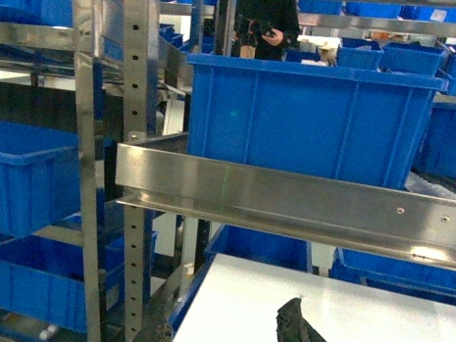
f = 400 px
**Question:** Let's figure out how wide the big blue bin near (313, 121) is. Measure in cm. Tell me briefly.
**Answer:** About 14.8 cm, judging by the image.

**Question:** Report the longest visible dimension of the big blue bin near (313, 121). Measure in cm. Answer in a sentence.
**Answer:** It measures roughly 32.2 cm.

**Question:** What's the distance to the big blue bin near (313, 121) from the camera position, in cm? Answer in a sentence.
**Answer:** It's 55.5 cm away.

